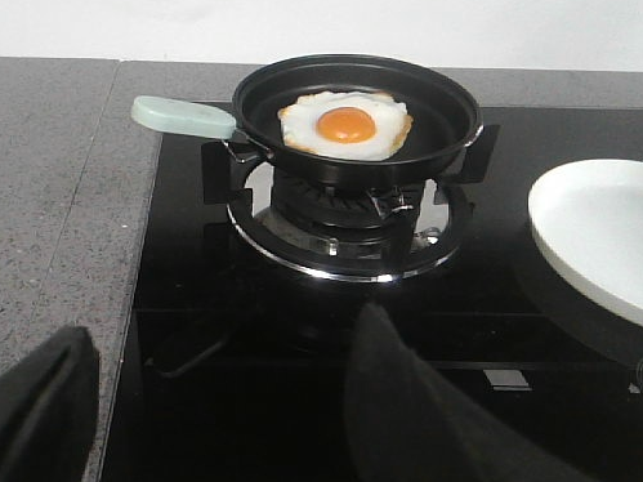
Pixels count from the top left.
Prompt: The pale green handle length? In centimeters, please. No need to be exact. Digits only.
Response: 6

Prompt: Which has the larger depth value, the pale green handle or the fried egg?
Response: fried egg

